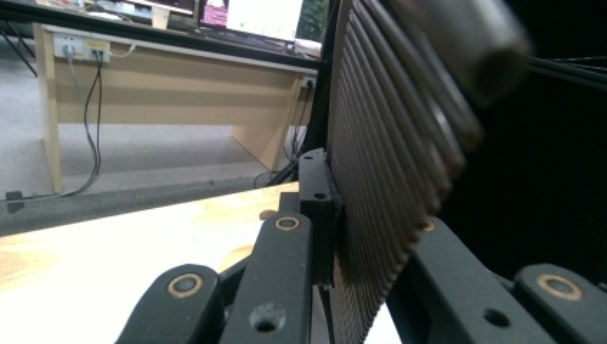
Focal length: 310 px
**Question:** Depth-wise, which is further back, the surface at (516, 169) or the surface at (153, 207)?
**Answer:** The surface at (153, 207).

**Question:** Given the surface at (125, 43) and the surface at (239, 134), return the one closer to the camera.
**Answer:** The surface at (125, 43).

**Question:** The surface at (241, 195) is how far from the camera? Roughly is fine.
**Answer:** 0.5 m.

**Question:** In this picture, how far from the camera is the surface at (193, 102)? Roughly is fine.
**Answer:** 1.5 m.

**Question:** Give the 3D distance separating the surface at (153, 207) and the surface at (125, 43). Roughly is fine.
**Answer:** 0.7 m.

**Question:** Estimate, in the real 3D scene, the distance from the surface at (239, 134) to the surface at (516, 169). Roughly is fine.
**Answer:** 1.7 m.

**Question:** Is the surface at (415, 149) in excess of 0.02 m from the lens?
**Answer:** Yes.

